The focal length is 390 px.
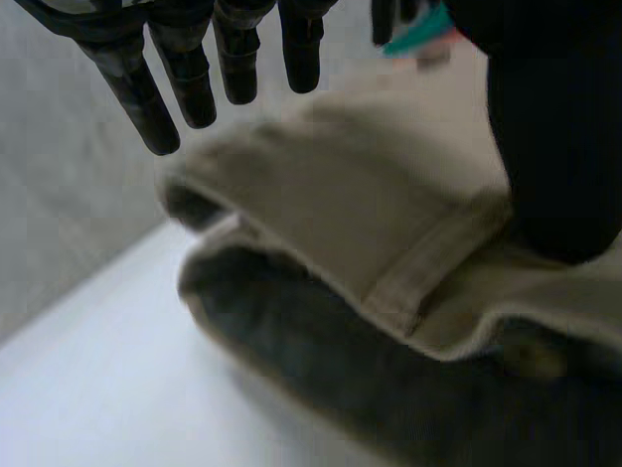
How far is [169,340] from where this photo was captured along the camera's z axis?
27.3 cm

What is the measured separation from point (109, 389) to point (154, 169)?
0.43m

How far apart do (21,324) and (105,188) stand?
21.3 cm

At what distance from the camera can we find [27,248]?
0.52m

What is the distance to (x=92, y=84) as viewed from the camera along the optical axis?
1.824ft

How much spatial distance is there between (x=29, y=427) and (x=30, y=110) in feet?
1.41

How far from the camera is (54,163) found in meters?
0.53

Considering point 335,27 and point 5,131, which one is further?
point 335,27

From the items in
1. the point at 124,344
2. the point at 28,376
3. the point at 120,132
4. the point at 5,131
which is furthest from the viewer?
the point at 120,132

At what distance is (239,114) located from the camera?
69.6 centimetres

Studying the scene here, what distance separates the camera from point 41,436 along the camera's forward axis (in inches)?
9.43

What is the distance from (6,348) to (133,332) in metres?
0.30

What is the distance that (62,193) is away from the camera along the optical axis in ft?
1.77

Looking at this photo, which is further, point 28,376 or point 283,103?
point 283,103

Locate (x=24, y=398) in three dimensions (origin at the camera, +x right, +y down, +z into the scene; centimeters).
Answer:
(-22.5, 13.0, 30.4)

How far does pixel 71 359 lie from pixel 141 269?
0.14 m

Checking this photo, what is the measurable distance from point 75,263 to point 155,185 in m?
0.16

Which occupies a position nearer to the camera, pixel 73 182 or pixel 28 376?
pixel 28 376

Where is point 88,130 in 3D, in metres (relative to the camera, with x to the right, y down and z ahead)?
(-0.316, -0.147, 0.555)

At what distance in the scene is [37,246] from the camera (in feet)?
1.72

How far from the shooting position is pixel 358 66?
2.822ft

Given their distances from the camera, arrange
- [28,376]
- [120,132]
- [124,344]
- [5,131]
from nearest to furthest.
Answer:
[124,344] < [28,376] < [5,131] < [120,132]

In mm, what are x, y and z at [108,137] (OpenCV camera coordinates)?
(-296, -141, 571)
